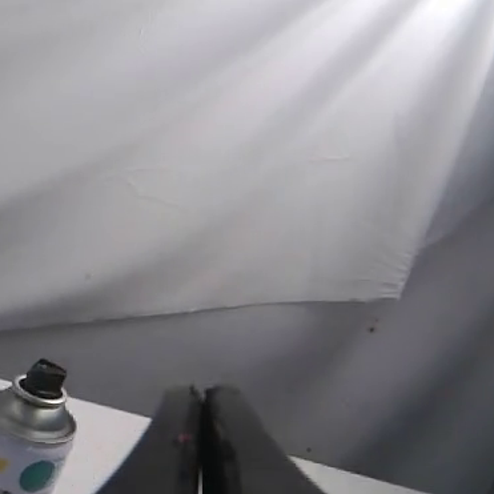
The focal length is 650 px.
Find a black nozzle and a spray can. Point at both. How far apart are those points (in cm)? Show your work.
Black nozzle: at (44, 380), depth ≈ 36.7 cm
Spray can: at (20, 430), depth ≈ 35.3 cm
Difference across the image ≈ 2.7 cm
Depth difference = 36.7 − 35.3 = 1.4 cm
Straight-line distance = √(difference across the image² + depth difference²) = √(2.7² + 1.4²) = 3.0 cm
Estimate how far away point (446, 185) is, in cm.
104.7
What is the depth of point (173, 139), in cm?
91.0
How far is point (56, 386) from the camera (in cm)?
37.1
